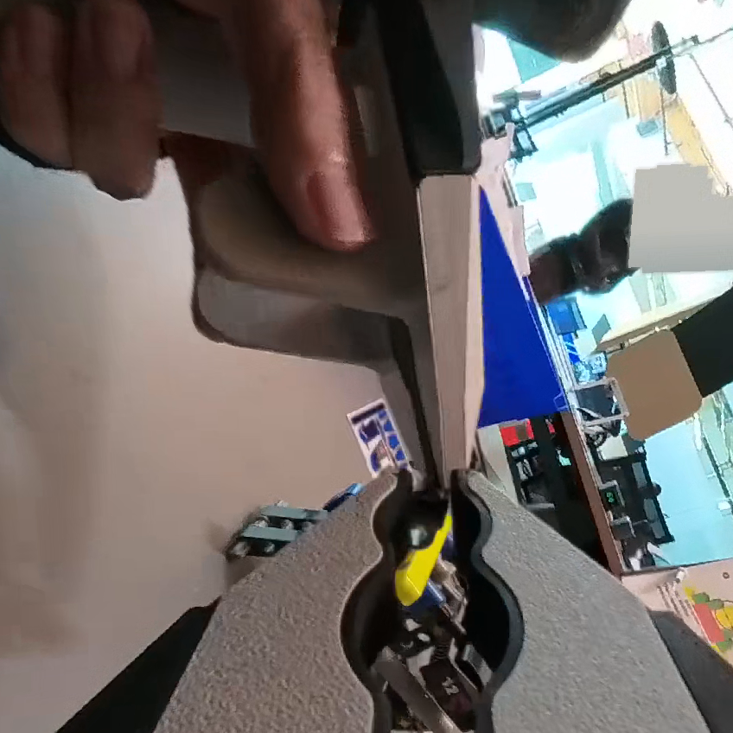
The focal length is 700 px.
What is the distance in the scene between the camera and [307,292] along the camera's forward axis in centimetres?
15.5

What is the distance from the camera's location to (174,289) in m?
0.275

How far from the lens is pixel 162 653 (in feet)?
0.272

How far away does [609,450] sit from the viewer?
12.647 ft

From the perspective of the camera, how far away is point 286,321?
0.179 metres

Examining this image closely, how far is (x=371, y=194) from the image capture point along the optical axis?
0.161 m

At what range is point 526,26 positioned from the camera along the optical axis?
0.240 m

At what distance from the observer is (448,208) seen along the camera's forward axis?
15.5cm

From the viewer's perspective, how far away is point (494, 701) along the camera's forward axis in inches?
2.83
